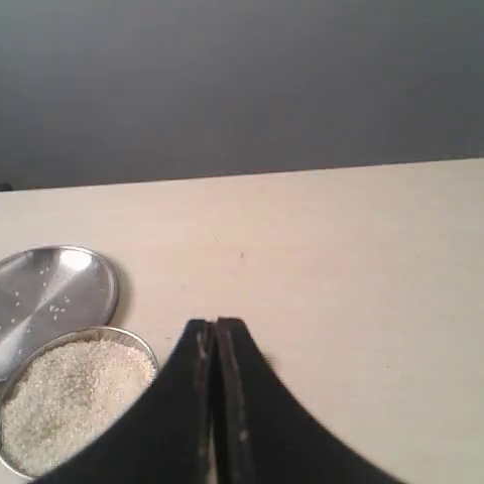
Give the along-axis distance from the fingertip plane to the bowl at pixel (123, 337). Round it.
29 centimeters
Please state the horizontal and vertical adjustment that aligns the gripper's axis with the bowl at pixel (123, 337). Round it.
8 centimeters to the left / 19 centimeters down
